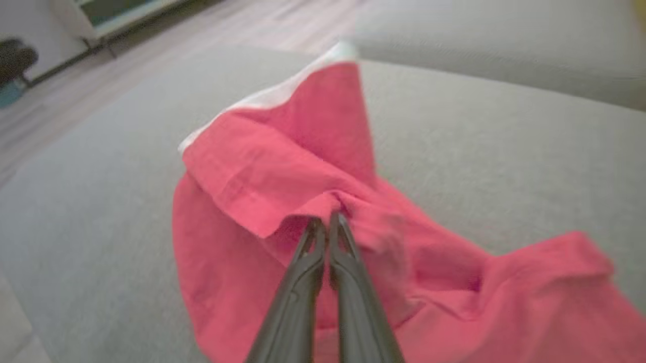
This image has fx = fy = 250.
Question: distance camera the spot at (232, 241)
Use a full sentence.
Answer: From the viewpoint of this photo, the spot at (232, 241) is 14.8 cm away.

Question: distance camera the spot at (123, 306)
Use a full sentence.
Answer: From the viewpoint of this photo, the spot at (123, 306) is 18.9 cm away.

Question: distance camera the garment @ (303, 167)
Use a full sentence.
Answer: From the viewpoint of this photo, the garment @ (303, 167) is 12.3 cm away.

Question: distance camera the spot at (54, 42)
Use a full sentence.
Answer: From the viewpoint of this photo, the spot at (54, 42) is 149.5 cm away.

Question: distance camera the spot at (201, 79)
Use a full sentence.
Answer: From the viewpoint of this photo, the spot at (201, 79) is 38.5 cm away.

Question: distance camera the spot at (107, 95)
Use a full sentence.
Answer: From the viewpoint of this photo, the spot at (107, 95) is 127.1 cm away.

